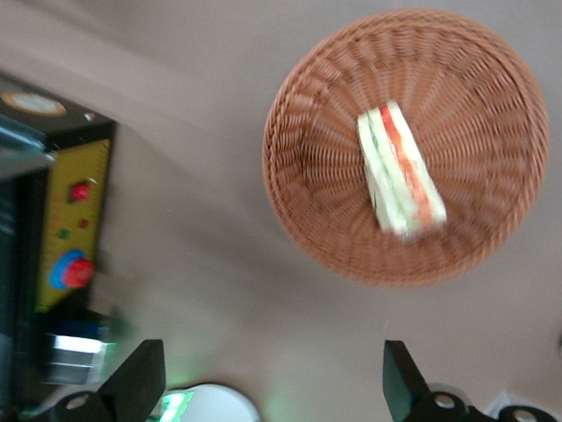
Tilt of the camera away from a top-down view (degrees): 24°
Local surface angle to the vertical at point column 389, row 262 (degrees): 34°
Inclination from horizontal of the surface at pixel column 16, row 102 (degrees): 89°
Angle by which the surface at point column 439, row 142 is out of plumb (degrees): 87°
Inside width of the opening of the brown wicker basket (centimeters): 28 cm
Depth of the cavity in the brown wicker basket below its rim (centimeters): 5 cm
